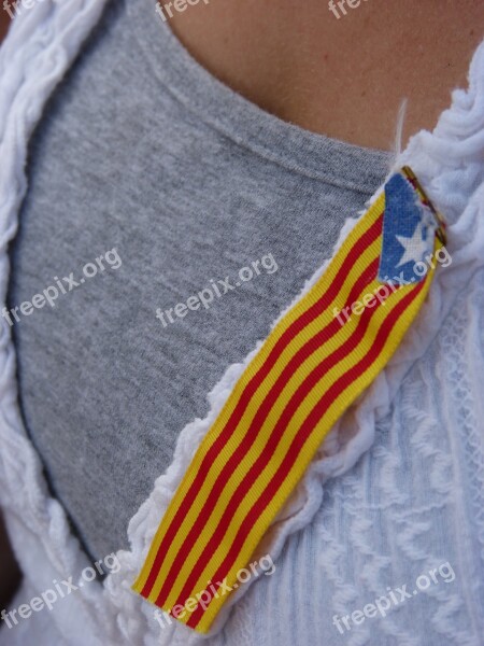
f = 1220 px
Give me the width of the striped ribbon @ [279, 422], please. [cm] 2.5
How long is the striped ribbon @ [279, 422], as best you can tell? [cm] 12.0
The striped ribbon @ [279, 422] — depth? [cm] 29.8
